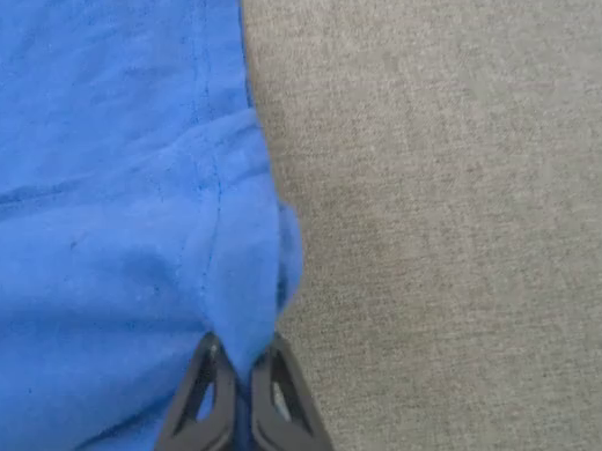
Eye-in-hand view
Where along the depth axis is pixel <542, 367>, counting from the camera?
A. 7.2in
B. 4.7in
A

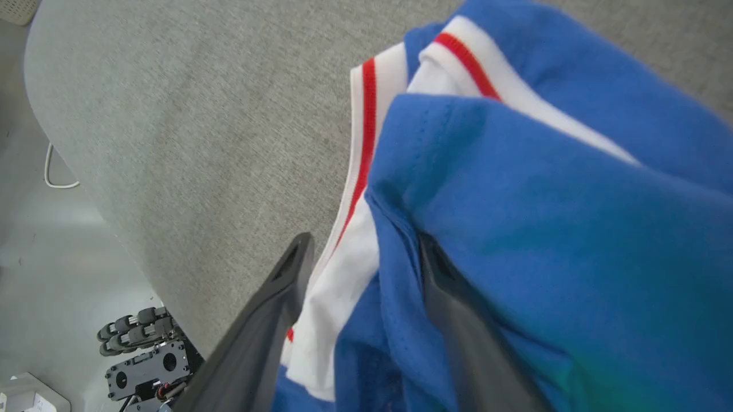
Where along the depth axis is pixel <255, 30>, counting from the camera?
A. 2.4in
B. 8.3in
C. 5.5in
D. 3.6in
C

